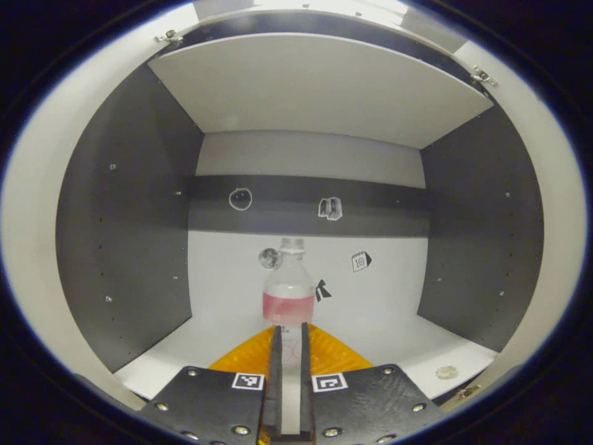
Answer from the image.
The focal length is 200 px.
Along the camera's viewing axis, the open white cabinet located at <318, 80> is 23 cm out.
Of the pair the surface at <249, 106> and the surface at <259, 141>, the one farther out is the surface at <259, 141>.
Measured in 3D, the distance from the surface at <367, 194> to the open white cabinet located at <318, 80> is 27 cm.
